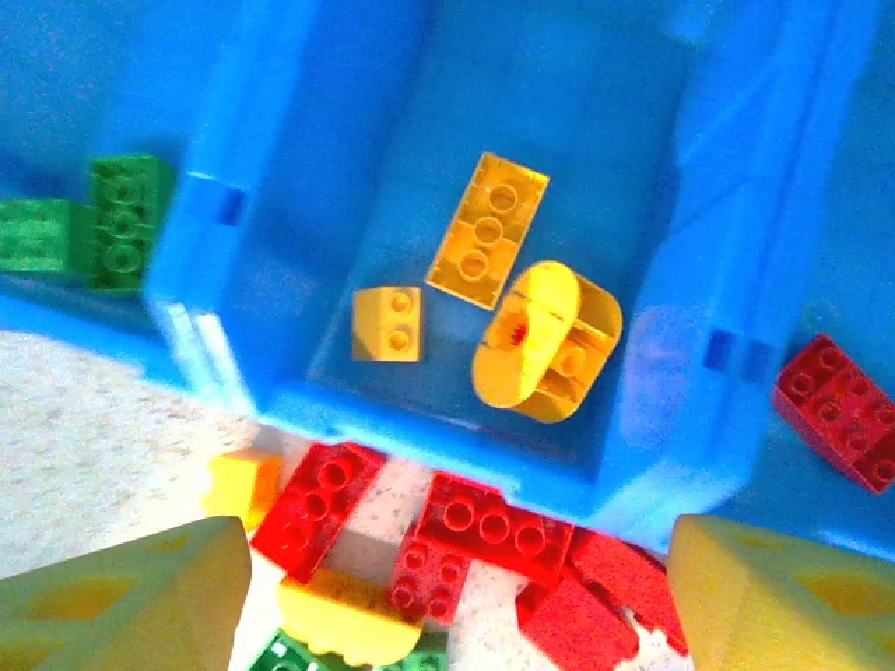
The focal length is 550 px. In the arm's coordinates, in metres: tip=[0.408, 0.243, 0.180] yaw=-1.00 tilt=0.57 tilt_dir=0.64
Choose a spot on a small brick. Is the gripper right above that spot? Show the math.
Small brick: at (386, 322)
Where the gripper would land: (470, 467)
Offset right in the picture ≈ -0.035 m
Offset up in the picture ≈ 0.058 m
Picture right, in the arm's axes = (cos(yaw), sin(yaw)) = (cos(-1.00), sin(-1.00)) = (0.540, -0.841)
Picture up, in the arm's axes = (-sin(yaw), cos(yaw)) = (0.841, 0.540)
Move = offset right · picture right + offset up · picture up = -0.035 · (0.540, -0.841) + 0.058 · (0.841, 0.540) = (0.030, 0.061) m
New position = tip + move = (0.408, 0.243) + (0.030, 0.061) = (0.438, 0.304) m
Distance to move = √(0.030² + 0.061²) = 0.068 m
Lined up (within 0.02 m)? 0.068 ≥ 0.02, so no
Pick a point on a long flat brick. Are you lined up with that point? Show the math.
Long flat brick: at (487, 228)
Where the gripper would land: (470, 467)
Offset right in the picture ≈ 0.009 m
Offset up in the picture ≈ 0.100 m
Picture right, in the arm's axes = (cos(yaw), sin(yaw)) = (cos(-1.00), sin(-1.00)) = (0.540, -0.841)
Picture up, in the arm's axes = (-sin(yaw), cos(yaw)) = (0.841, 0.540)
Move = offset right · picture right + offset up · picture up = 0.009 · (0.540, -0.841) + 0.100 · (0.841, 0.540) = (0.089, 0.046) m
New position = tip + move = (0.408, 0.243) + (0.089, 0.046) = (0.497, 0.289) m
Distance to move = √(0.089² + 0.046²) = 0.100 m
Lined up (within 0.02 m)? 0.100 ≥ 0.02, so no
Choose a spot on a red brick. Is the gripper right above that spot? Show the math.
Red brick: at (839, 411)
Where the gripper would land: (470, 467)
Offset right in the picture ≈ 0.154 m
Offset up in the picture ≈ 0.019 m
Picture right, in the arm's axes = (cos(yaw), sin(yaw)) = (cos(-1.00), sin(-1.00)) = (0.540, -0.841)
Picture up, in the arm's axes = (-sin(yaw), cos(yaw)) = (0.841, 0.540)
Move = offset right · picture right + offset up · picture up = 0.154 · (0.540, -0.841) + 0.019 · (0.841, 0.540) = (0.099, -0.119) m
New position = tip + move = (0.408, 0.243) + (0.099, -0.119) = (0.507, 0.124) m
Distance to move = √(0.099² + (-0.119)²) = 0.155 m
Lined up (within 0.02 m)? 0.155 ≥ 0.02, so no
